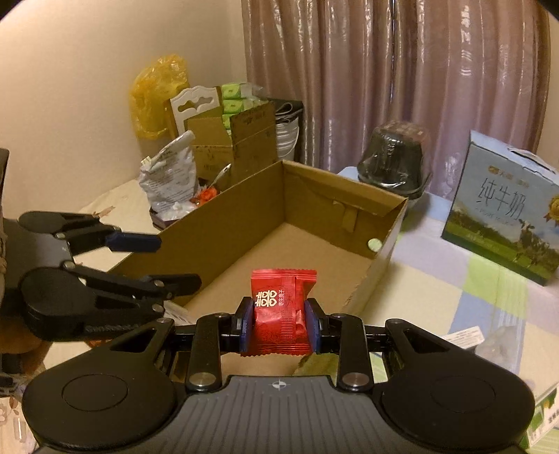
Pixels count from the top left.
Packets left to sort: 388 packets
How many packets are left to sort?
There are 388 packets left to sort.
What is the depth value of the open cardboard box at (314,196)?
0.408 m
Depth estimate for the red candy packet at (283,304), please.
0.141 m
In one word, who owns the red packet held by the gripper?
Unknown
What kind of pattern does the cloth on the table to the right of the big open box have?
It has broad blocks or bands of pale colours such as white, blue, green and yellow.
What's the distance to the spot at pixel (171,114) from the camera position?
1.111 m
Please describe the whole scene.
A black gripper holds a red packet in front of a large open cardboard box on a table with a pale, multicoloured covering. Other containers and small items sit around the box, and another black robotic hand reaches in from the left. Behind the table are a white wall, a brownish curtain and a window.
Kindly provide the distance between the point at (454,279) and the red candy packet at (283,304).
0.366 m
